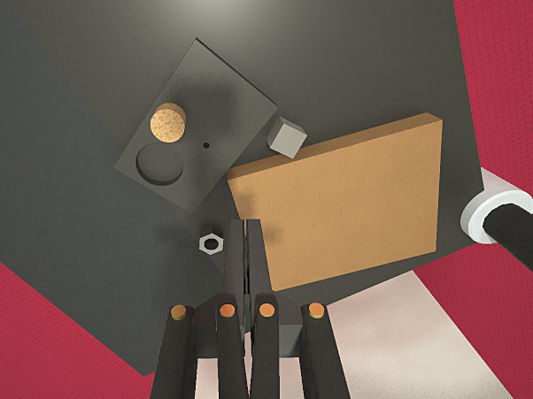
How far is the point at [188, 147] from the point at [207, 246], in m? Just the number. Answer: 0.154
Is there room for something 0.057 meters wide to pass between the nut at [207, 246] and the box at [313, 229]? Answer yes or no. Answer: no
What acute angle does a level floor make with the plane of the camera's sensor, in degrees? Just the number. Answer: 31
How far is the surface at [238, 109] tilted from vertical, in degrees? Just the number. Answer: 90
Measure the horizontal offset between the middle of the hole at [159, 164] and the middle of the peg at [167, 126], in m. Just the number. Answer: 0.056
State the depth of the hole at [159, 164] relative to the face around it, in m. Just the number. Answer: 0.013
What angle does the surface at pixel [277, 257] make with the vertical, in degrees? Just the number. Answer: 90
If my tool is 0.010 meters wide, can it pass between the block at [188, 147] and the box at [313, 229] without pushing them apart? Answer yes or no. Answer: no
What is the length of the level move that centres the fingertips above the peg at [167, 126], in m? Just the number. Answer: 0.061
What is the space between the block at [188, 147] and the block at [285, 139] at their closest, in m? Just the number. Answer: 0.013
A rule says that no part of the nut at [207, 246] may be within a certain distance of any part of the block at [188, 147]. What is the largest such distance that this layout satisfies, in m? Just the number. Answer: 0.042
